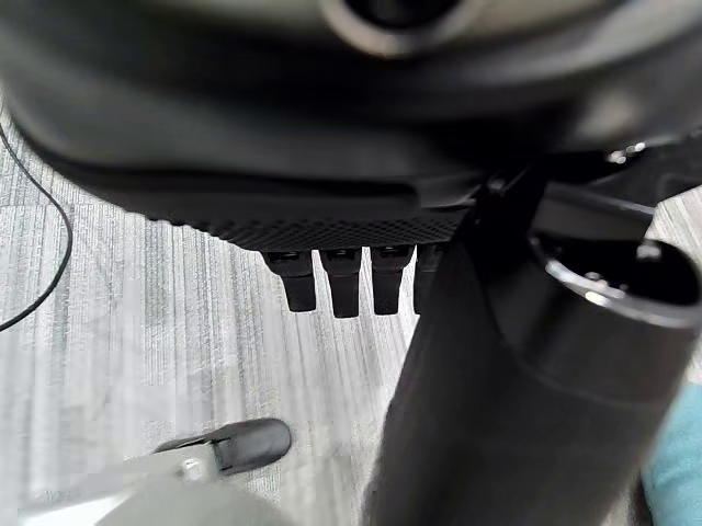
Query: Does the gap between the lens and the spot at <427, 286> exceed 200 mm? True or false?
Result: False
Query: So how far is the spot at <355, 260> from the spot at <145, 193>?
Result: 84 mm
Query: what is distance between the spot at <528, 506> and the spot at <427, 286>
Result: 85 mm
Query: Is the spot at <355, 260> or is the spot at <145, 193> the farther one from the camera?
Result: The spot at <355, 260>
Query: What is the direct line distance between the spot at <457, 215> and the spot at <305, 302>?
Result: 116 mm
